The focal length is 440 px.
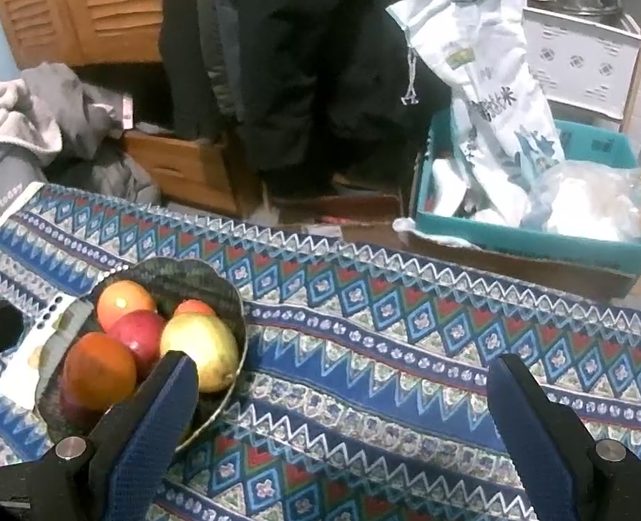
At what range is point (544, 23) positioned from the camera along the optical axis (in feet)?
1.880

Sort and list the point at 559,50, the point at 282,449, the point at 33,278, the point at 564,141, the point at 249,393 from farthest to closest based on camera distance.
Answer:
the point at 564,141
the point at 559,50
the point at 33,278
the point at 249,393
the point at 282,449

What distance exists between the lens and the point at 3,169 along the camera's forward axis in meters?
0.604

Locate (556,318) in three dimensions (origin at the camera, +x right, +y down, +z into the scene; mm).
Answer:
(234, 59, 393)

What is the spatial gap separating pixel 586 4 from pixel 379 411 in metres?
0.777

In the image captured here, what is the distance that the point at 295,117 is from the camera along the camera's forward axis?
0.654m

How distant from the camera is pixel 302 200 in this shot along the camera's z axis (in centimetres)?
92.9

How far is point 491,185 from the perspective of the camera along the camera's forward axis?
0.577m

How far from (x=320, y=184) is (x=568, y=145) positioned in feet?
1.715

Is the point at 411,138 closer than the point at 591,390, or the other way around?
the point at 591,390

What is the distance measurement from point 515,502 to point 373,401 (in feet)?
0.522

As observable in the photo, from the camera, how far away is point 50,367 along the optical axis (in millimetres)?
432

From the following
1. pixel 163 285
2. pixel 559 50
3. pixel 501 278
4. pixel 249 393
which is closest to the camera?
pixel 249 393

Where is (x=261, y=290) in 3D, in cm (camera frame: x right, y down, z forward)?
(-6.5, 3.2, 48.0)

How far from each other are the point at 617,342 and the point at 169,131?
1071 mm

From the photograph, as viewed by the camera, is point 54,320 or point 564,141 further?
point 564,141

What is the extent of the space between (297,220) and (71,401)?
66.0 centimetres

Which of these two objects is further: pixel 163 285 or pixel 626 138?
pixel 626 138

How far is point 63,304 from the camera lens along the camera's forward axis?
49.5 cm

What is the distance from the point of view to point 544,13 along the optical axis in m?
0.557

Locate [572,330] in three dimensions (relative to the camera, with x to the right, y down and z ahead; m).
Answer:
(0.249, 0.072, 0.384)

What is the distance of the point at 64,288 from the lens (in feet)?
1.710

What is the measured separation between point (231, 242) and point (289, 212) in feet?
1.453
